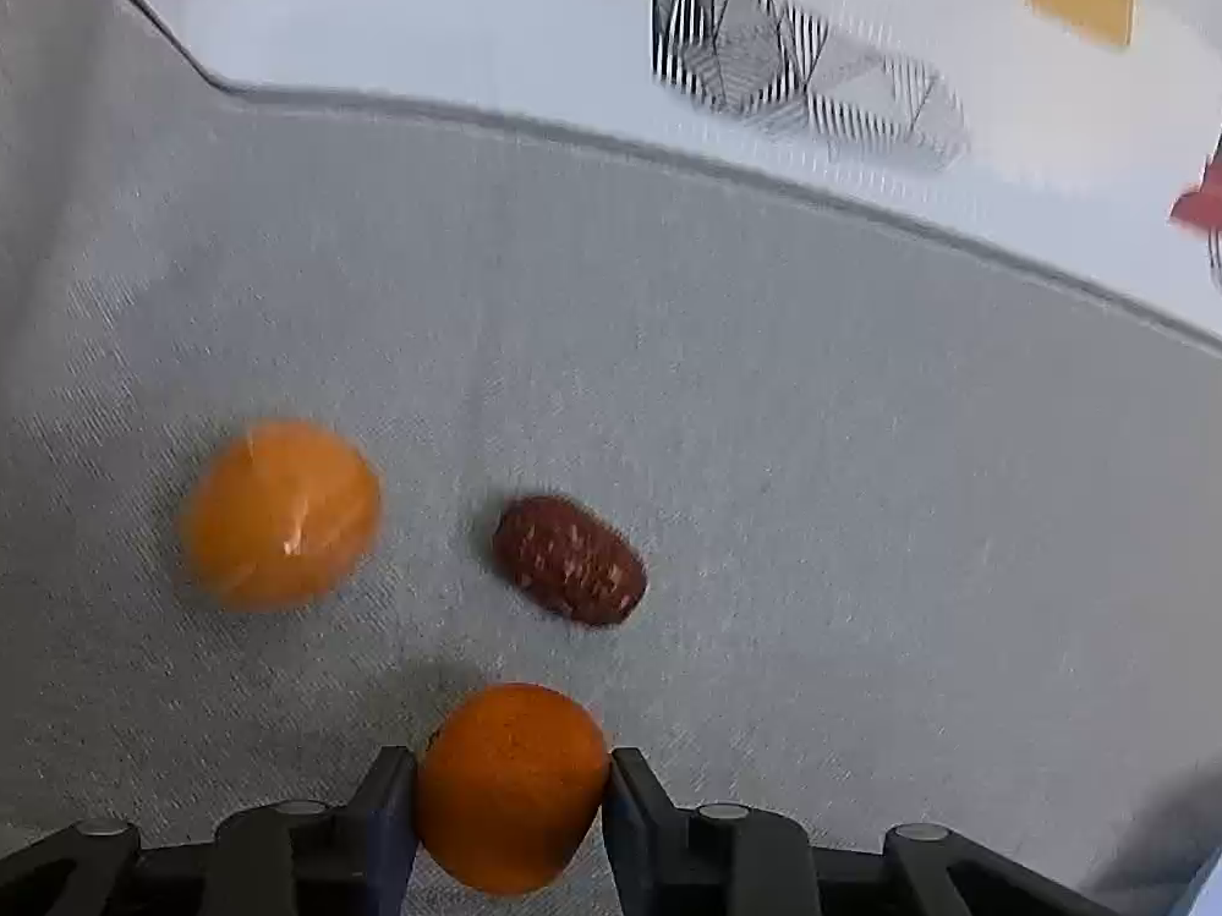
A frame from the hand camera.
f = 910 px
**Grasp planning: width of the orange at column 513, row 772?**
1.1 inches.

